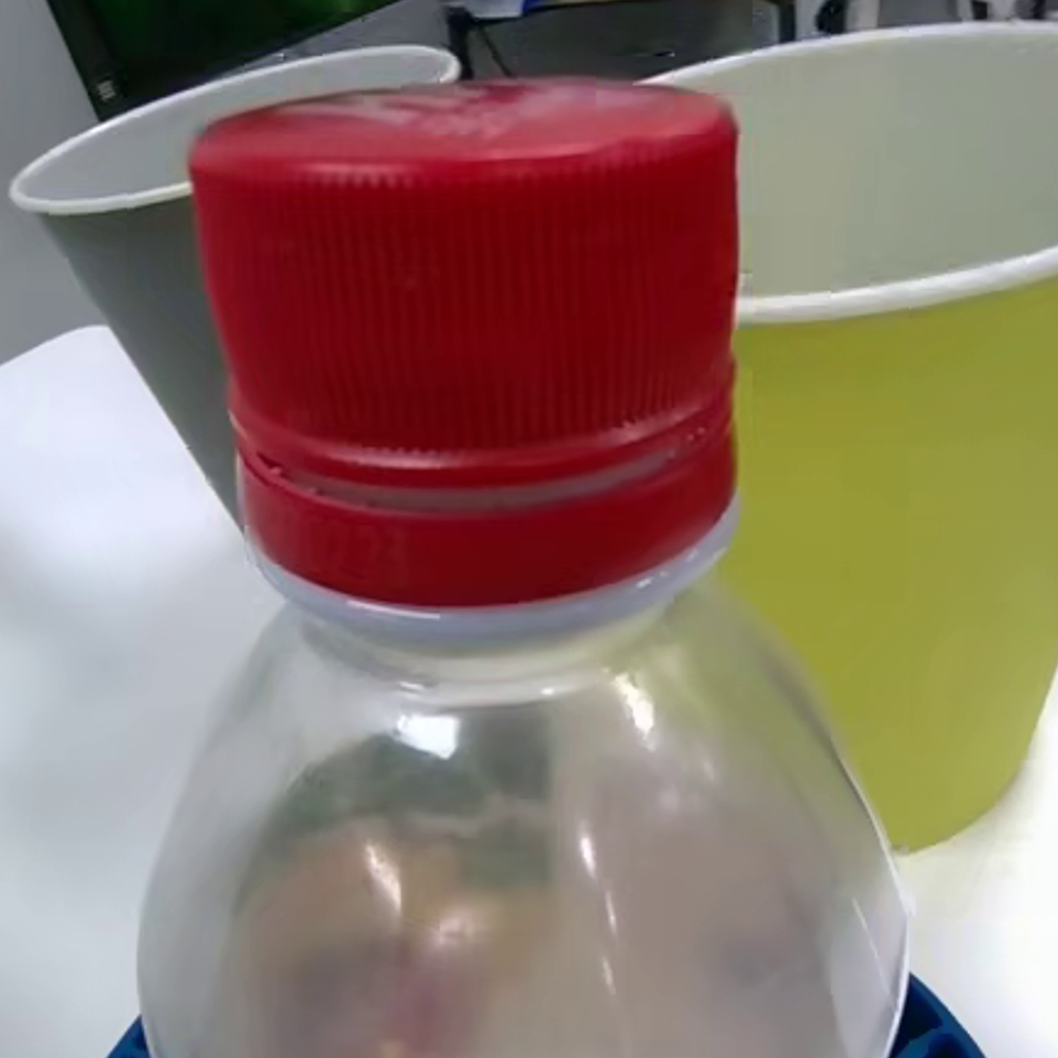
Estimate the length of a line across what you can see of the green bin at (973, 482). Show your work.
Physical size ~ 26.3 cm
Opposite edges: (899, 32), (1001, 792)
Size in pixels = sqrt((1001 - 899)**2 + (792 - 32)**2) = 767 px
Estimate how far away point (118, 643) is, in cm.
54.3
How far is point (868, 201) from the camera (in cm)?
34.7
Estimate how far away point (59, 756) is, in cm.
48.1
